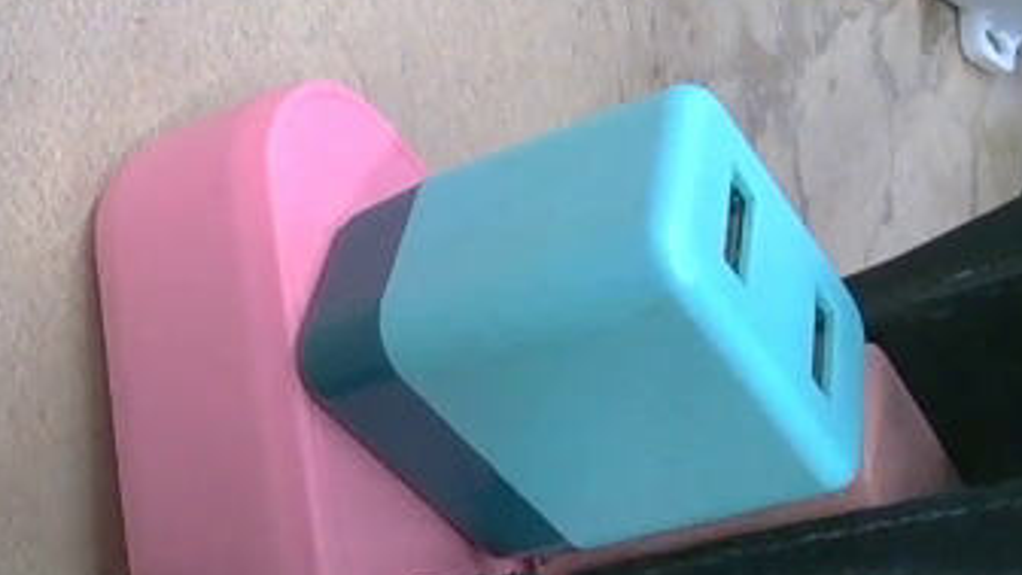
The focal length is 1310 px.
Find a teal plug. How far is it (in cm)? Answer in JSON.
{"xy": [597, 314], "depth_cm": 11.4}
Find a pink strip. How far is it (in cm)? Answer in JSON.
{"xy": [263, 555], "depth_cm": 13.6}
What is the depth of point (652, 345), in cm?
11.5
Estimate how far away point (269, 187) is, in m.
0.139
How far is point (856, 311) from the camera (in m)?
0.138
